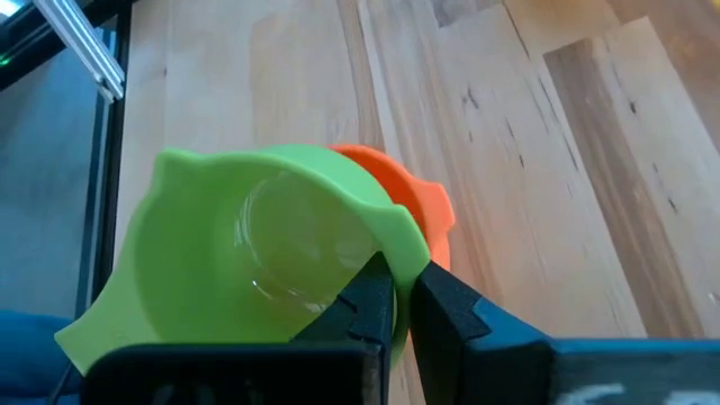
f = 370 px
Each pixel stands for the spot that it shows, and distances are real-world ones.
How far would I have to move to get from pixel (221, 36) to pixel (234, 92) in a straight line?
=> The distance is about 0.060 m.
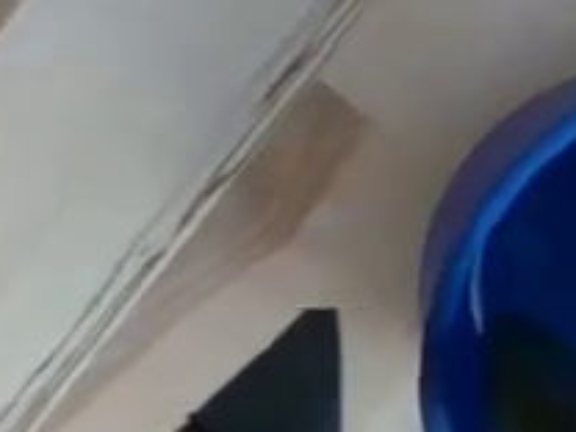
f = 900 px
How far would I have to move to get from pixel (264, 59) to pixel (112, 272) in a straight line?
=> The distance is about 0.045 m.
